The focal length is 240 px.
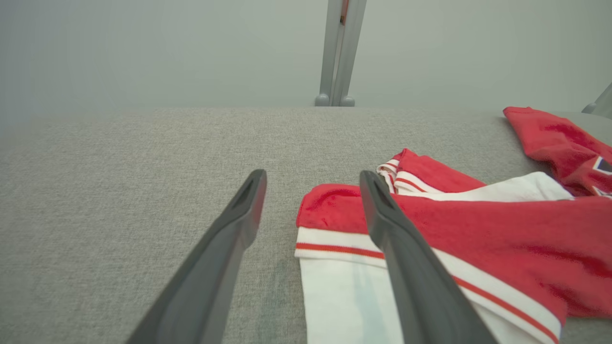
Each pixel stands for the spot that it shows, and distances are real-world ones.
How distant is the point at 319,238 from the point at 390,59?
57.8 centimetres

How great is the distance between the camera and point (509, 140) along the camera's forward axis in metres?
0.29

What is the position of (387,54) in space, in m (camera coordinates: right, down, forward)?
(0.205, -0.275, 0.575)

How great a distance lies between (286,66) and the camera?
577mm

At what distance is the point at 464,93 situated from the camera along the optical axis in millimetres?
680

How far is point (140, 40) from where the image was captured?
1.626 feet

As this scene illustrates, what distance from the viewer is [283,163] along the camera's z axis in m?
0.22

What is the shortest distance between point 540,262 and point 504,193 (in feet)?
0.17

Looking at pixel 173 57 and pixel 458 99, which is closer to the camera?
pixel 173 57

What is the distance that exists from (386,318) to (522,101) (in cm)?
94.3

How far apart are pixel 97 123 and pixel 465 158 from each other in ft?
1.39

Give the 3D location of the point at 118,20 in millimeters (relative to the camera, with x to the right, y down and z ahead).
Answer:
(-390, -302, 465)

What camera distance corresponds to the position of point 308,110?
326 mm

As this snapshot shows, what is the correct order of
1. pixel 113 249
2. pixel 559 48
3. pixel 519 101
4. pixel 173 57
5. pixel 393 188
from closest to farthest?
1. pixel 113 249
2. pixel 393 188
3. pixel 173 57
4. pixel 559 48
5. pixel 519 101

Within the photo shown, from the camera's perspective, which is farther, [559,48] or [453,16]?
[559,48]

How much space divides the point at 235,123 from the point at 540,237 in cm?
28.2

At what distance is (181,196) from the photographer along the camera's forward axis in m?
0.19

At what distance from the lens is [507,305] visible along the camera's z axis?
0.12 metres

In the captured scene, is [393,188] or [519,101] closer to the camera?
[393,188]

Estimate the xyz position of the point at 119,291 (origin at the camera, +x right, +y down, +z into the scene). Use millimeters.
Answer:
(-112, 76, 135)

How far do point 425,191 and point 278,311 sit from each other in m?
0.14

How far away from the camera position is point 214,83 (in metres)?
0.58

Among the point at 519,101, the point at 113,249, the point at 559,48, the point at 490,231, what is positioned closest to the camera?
the point at 490,231
